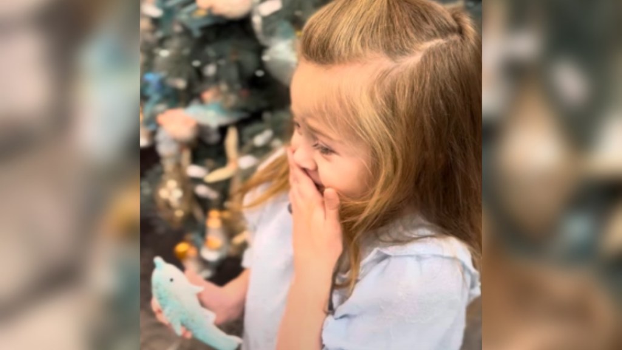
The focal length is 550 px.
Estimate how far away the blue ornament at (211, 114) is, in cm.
80.5
